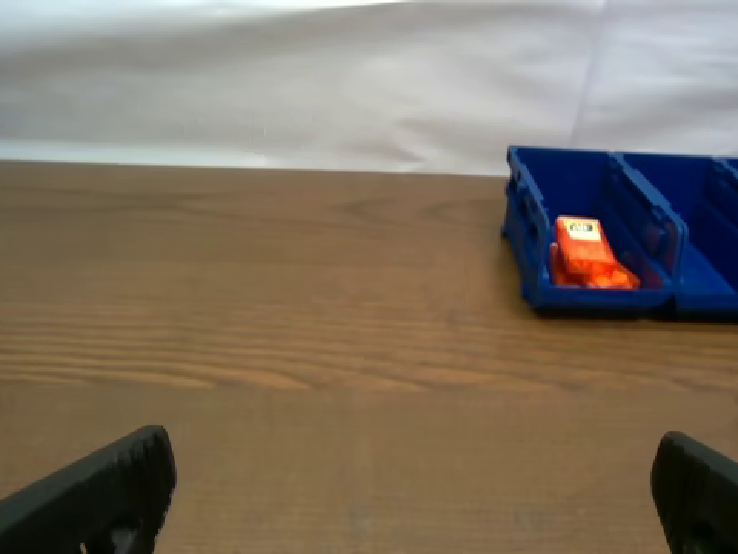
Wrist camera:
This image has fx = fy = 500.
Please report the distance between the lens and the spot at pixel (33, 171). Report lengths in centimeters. 58.3 cm.
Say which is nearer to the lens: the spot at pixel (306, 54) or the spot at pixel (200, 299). The spot at pixel (200, 299).
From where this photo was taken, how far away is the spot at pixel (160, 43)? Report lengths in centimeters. 53.1 cm.
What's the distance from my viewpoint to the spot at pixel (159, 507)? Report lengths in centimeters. 9.9 cm.
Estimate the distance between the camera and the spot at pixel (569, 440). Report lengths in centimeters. 28.0 cm.
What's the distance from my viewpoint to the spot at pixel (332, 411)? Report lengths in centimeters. 30.0 cm.
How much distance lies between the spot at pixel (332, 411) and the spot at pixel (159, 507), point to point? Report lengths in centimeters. 20.5 cm.
